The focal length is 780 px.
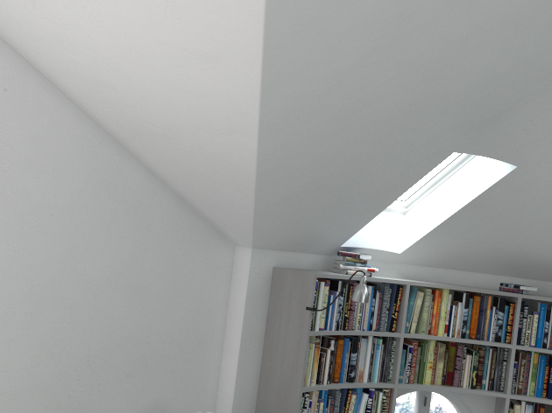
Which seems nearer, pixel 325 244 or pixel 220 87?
pixel 220 87

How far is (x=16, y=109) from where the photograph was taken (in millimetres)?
3691

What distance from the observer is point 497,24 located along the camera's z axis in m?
3.43

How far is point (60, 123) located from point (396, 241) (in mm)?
2942

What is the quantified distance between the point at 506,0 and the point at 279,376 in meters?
2.98

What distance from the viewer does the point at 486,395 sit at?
588cm

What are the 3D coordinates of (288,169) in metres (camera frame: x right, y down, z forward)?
(0.07, -0.20, 4.10)

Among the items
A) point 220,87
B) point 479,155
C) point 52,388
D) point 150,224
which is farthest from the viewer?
point 479,155

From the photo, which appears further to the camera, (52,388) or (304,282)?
(304,282)

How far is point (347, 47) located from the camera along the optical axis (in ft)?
10.3

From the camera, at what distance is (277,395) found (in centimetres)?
523

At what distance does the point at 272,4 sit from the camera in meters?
2.69

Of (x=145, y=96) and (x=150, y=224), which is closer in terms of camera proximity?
(x=145, y=96)

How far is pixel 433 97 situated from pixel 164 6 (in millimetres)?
1585

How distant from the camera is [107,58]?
342 centimetres

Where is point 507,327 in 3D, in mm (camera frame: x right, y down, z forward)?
(1791, 938, 5964)

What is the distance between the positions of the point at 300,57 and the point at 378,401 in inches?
132

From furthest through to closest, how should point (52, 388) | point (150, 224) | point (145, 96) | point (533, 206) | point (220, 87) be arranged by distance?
1. point (533, 206)
2. point (150, 224)
3. point (52, 388)
4. point (145, 96)
5. point (220, 87)

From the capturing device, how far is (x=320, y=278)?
5.44 metres

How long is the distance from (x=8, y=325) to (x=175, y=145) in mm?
1212

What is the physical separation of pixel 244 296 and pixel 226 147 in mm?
1572

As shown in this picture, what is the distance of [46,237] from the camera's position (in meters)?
3.89

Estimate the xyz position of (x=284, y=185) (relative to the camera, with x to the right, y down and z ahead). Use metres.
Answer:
(0.05, -0.11, 4.30)
